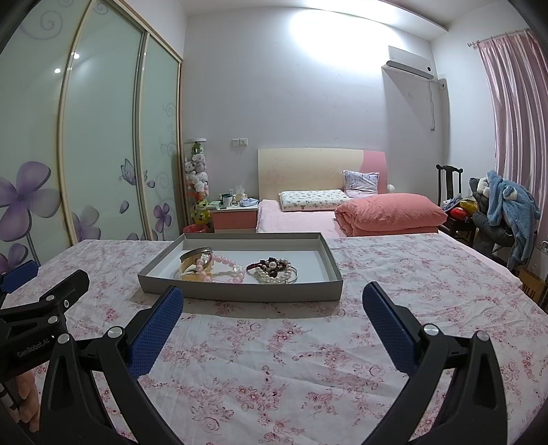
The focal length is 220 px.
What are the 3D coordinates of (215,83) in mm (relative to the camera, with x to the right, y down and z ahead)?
(-652, -1559, 2000)

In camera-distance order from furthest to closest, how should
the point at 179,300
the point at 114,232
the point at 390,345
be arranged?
the point at 114,232
the point at 179,300
the point at 390,345

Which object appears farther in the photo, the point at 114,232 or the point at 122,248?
the point at 114,232

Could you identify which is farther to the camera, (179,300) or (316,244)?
(316,244)

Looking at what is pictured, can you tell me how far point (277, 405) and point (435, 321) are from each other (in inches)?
8.99

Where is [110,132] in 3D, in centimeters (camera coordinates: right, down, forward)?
(-107.7, -59.9, 103.4)

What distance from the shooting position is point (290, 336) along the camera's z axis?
0.231 metres

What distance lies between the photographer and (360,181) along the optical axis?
2.143m

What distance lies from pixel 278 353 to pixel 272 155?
2.161 metres

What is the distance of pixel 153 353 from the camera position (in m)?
0.065

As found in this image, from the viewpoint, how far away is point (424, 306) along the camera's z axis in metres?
0.247

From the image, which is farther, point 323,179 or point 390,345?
point 323,179

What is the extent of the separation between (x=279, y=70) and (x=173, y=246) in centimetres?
234.6

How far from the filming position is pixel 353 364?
0.592 feet

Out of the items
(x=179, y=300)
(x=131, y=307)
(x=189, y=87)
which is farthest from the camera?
(x=189, y=87)

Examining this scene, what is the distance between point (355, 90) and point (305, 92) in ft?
1.958

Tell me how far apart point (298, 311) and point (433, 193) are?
10.033 ft

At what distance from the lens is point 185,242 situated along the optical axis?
484 millimetres

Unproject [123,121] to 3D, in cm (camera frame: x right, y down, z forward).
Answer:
(-108.2, -73.0, 115.1)

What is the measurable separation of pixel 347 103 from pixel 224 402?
2616 mm

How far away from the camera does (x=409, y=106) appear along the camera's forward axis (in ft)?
6.786

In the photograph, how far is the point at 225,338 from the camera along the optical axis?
22.8 centimetres

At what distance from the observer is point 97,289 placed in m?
0.292
